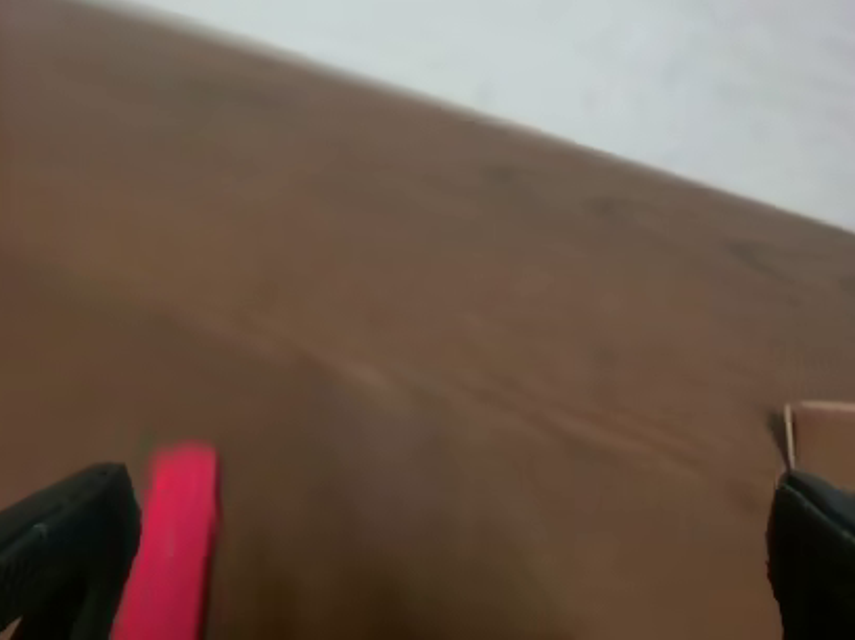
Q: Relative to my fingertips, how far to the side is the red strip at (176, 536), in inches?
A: Left: 3.7 in.
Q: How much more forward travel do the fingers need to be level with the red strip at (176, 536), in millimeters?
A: 97 mm.
